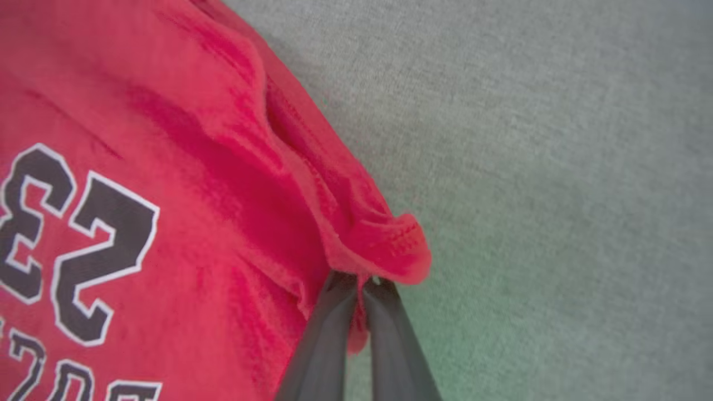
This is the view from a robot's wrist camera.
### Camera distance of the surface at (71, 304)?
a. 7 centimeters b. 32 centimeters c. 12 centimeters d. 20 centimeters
c

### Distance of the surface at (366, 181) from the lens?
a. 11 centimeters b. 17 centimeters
a

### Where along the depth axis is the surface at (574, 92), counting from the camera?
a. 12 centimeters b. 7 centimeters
a

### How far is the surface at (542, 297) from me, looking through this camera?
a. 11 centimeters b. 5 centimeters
a

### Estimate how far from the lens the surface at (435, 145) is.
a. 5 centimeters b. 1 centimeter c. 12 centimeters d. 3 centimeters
c

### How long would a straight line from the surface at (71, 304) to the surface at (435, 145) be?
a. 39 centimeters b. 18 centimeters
b

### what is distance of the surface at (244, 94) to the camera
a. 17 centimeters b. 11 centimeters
b

